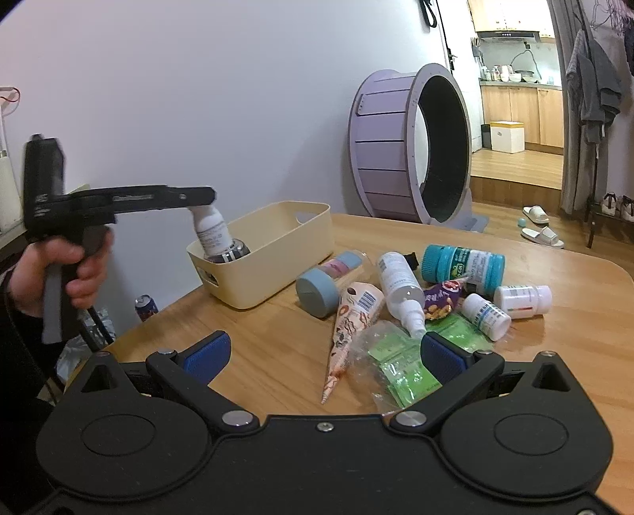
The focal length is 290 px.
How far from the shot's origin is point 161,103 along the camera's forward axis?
70.3 centimetres

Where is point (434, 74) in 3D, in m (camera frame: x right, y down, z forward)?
(0.465, -0.805, 1.012)

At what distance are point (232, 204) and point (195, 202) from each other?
77.2cm

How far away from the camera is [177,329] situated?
13.57 inches

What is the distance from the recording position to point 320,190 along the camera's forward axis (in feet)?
4.122

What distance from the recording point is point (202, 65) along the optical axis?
2.452 feet

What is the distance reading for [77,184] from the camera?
594 mm

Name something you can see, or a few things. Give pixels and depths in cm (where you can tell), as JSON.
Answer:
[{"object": "teal jar", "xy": [463, 263], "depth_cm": 28.4}, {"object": "wooden table", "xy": [584, 336]}, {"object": "paper cone", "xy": [352, 324], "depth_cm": 25.9}, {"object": "blue-capped jar", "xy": [321, 288], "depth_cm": 29.4}, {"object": "white spray bottle", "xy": [400, 288], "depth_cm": 27.0}, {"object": "dark can", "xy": [237, 249]}]

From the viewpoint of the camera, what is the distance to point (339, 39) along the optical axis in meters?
1.093

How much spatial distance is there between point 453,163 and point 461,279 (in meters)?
1.544

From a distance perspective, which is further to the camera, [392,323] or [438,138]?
[438,138]

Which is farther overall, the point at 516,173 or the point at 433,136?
the point at 516,173

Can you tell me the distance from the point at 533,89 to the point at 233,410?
3.587m

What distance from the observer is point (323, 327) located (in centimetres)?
30.5

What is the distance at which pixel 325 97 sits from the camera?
44.85 inches

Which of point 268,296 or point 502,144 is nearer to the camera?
point 268,296

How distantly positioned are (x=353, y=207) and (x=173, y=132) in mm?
912

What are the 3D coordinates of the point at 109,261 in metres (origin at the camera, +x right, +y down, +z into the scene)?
(-0.647, -0.005, 0.719)
